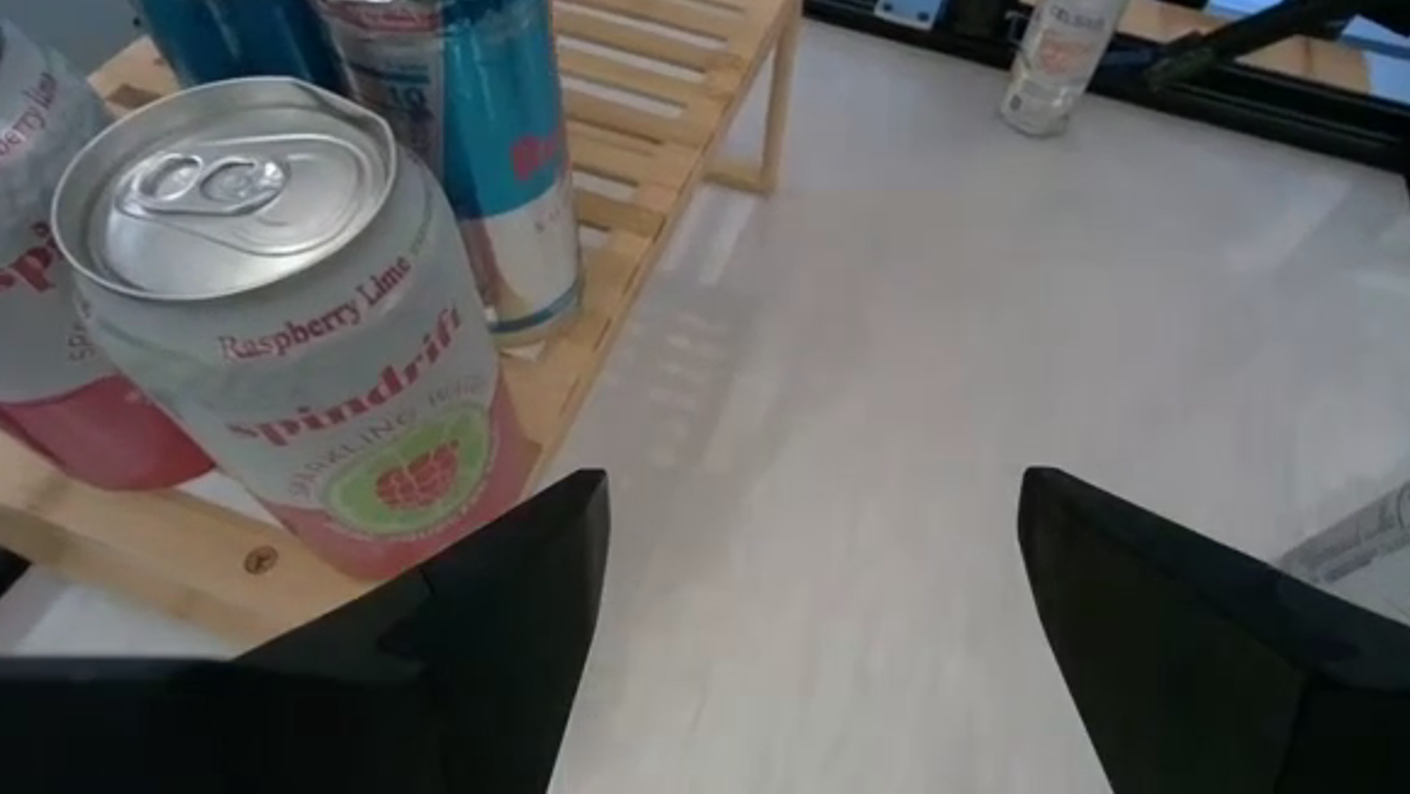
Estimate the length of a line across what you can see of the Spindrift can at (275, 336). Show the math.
Real size ≈ 6.0 cm
Opposite edges: (159, 405), (459, 229)
Apparent size = √((459 - 159)² + (405 - 229)²) = 348 px
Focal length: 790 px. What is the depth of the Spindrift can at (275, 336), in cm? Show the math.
Depth = focal length · real size / apparent size = 790 · 6.0 / 348 = 13.6 cm
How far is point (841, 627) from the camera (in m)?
0.390
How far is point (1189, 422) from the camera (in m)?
0.474
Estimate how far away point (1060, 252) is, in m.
0.545
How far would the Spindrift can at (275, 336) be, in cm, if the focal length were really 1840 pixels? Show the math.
Depth = focal length · real size / apparent size = 1840 · 6.0 / 348 = 31.7 cm
